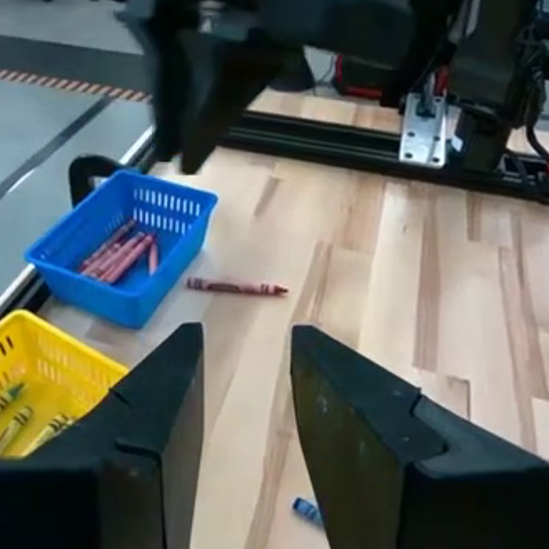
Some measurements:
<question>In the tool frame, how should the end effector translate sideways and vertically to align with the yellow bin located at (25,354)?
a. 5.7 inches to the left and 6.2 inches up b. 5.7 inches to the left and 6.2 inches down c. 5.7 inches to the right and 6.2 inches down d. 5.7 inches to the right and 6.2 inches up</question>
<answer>b. 5.7 inches to the left and 6.2 inches down</answer>
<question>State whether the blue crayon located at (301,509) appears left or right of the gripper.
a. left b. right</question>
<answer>b. right</answer>
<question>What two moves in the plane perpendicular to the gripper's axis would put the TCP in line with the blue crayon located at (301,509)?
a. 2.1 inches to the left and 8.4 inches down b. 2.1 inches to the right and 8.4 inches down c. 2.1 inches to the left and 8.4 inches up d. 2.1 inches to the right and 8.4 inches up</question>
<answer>b. 2.1 inches to the right and 8.4 inches down</answer>
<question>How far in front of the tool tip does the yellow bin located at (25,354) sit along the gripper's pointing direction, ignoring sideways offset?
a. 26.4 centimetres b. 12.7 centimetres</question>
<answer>a. 26.4 centimetres</answer>
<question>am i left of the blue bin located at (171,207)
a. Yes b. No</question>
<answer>b. No</answer>
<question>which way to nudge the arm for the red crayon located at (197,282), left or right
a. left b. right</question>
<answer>a. left</answer>
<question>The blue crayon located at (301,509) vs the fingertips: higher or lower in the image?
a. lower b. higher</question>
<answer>a. lower</answer>
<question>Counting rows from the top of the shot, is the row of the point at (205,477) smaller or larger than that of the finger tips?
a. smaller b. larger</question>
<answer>b. larger</answer>
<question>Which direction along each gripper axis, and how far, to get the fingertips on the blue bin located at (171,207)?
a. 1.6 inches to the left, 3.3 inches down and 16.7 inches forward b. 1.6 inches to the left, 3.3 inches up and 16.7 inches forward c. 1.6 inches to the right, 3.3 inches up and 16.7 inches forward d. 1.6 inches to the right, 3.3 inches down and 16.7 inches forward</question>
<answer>a. 1.6 inches to the left, 3.3 inches down and 16.7 inches forward</answer>
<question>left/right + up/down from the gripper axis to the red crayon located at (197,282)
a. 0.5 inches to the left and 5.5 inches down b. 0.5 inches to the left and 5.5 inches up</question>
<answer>a. 0.5 inches to the left and 5.5 inches down</answer>
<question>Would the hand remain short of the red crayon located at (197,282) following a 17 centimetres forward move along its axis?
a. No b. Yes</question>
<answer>b. Yes</answer>
